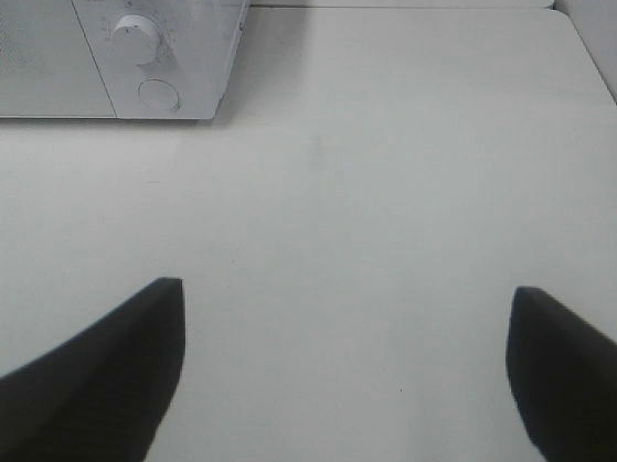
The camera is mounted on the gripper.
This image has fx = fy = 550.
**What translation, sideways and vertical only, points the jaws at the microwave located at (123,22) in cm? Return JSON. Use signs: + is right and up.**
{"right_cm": -17.6, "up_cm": 2.9}

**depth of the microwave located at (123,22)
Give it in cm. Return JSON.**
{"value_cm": 44.2}

